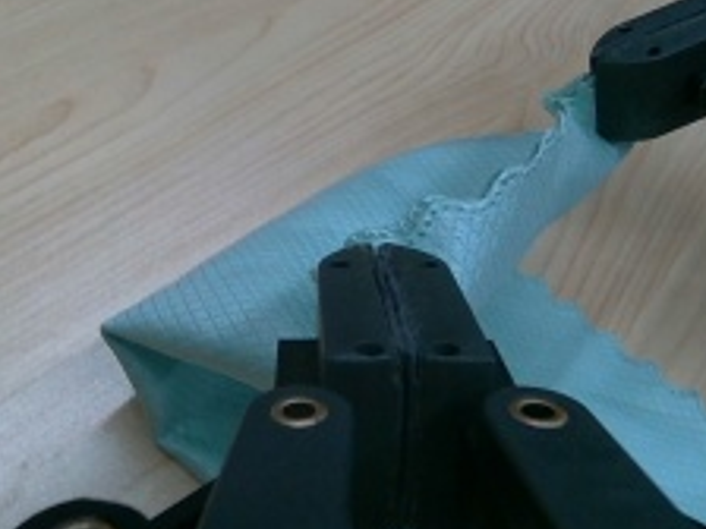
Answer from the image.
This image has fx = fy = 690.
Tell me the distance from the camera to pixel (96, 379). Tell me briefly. 16.2 centimeters from the camera.
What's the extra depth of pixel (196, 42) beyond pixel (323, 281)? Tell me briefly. Roughly 15.7 centimeters.
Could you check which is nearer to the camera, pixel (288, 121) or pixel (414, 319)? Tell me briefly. Pixel (414, 319).
